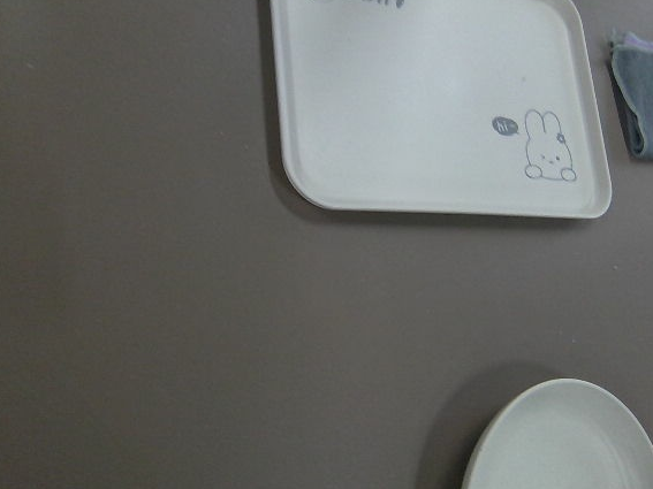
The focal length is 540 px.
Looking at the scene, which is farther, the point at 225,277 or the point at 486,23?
the point at 486,23

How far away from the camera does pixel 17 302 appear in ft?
0.928

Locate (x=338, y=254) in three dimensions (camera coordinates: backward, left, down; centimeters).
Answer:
(-36.2, -0.8, 0.7)

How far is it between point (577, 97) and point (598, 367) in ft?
0.805

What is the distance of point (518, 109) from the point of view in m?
0.458

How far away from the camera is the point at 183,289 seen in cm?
31.7

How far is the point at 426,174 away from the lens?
1.324ft

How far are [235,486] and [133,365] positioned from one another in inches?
3.55

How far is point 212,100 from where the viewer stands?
0.348m

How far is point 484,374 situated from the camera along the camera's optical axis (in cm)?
39.0

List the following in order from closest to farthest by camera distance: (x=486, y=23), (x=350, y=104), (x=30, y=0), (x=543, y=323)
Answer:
1. (x=30, y=0)
2. (x=350, y=104)
3. (x=543, y=323)
4. (x=486, y=23)

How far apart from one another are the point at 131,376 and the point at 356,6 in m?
0.306

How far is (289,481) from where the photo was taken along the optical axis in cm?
31.9

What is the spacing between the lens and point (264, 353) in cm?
32.9

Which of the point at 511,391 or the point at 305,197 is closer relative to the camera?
the point at 305,197

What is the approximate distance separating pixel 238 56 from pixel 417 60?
14.5 centimetres

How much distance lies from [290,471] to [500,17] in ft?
1.338

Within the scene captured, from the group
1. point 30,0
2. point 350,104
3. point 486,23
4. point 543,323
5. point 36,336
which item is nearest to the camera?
point 36,336

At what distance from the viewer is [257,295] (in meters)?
0.334

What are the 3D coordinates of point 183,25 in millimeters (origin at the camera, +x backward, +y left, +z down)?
(-350, 92, -142)

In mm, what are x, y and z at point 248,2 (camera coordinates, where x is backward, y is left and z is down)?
(-373, 54, -167)

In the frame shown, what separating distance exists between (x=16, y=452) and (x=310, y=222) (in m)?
0.206

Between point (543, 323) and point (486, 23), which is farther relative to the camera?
point (486, 23)
